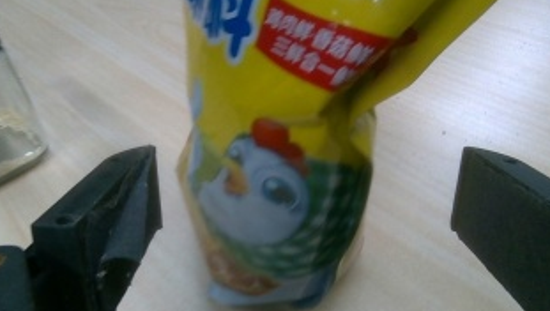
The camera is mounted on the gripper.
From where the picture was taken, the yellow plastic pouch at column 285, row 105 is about 8.8 cm away.
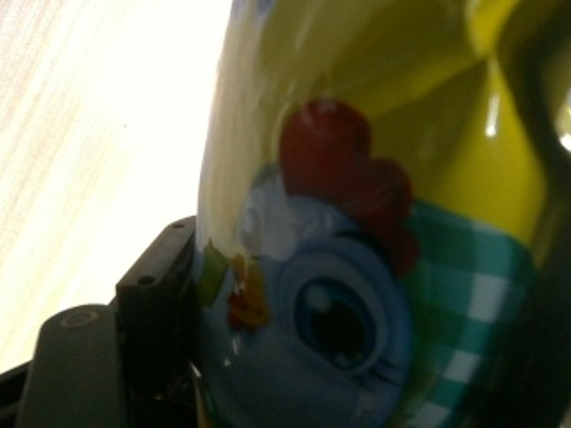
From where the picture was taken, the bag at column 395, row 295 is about 5.5 cm away.
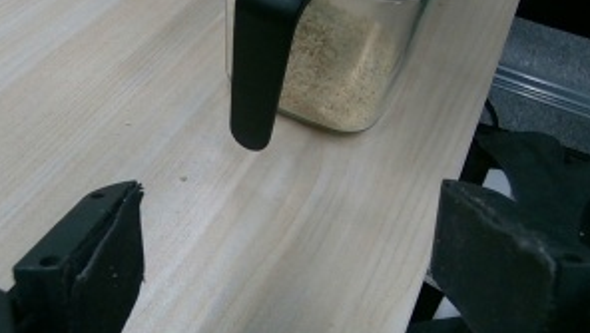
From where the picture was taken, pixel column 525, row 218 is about 8.4 cm away.
